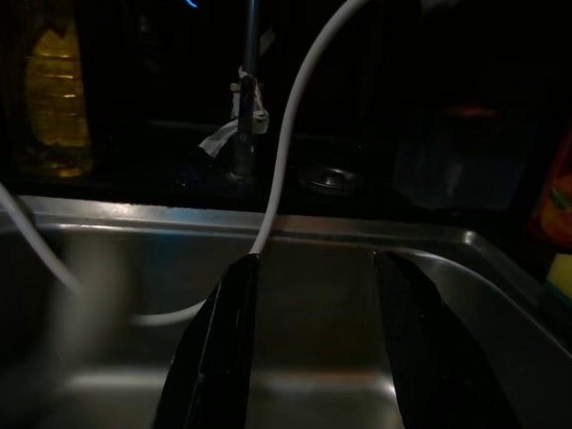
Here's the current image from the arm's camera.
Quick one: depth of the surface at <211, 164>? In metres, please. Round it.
Roughly 0.45 metres.
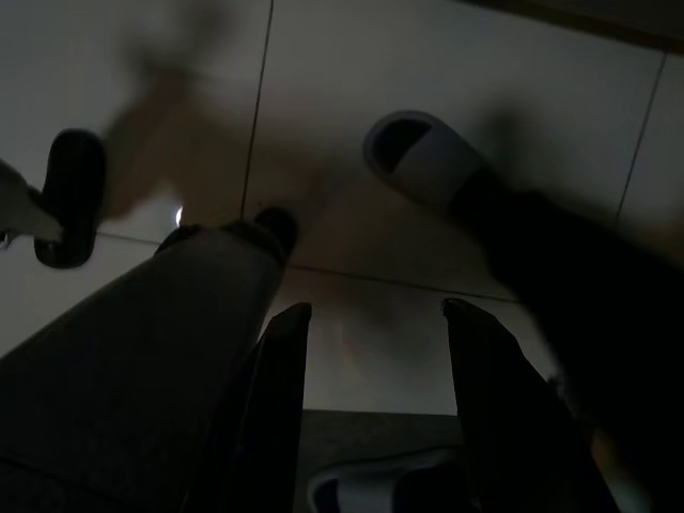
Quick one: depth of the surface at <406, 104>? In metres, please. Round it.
Roughly 0.59 metres.
